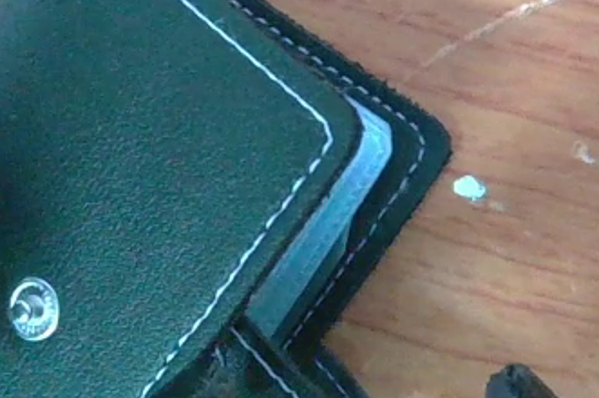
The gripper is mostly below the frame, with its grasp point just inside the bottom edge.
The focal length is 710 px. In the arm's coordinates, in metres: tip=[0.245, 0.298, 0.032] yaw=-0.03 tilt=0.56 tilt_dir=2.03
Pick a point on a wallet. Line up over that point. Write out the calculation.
Wallet: pixel (152, 187)
Spot straight below the gripper: (405, 346)
Error right in the picture ≈ -0.028 m
Error up in the picture ≈ 0.027 m
Picture right, in the arm's axes = (cos(yaw), sin(yaw)) = (cos(-0.03), sin(-0.03)) = (1.000, -0.030)
Picture up, in the arm's axes = (-sin(yaw), cos(yaw)) = (0.030, 1.000)
Move = error right × picture right + error up × picture up = -0.028 × (1.000, -0.030) + 0.027 × (0.030, 1.000) = (-0.027, 0.028) m
New position = tip + move = (0.245, 0.298) + (-0.027, 0.028) = (0.218, 0.326) m
Distance to move = √((-0.027)² + 0.028²) = 0.039 m
Lined up before moving (within 0.02 m)? 0.039 ≥ 0.02, so no
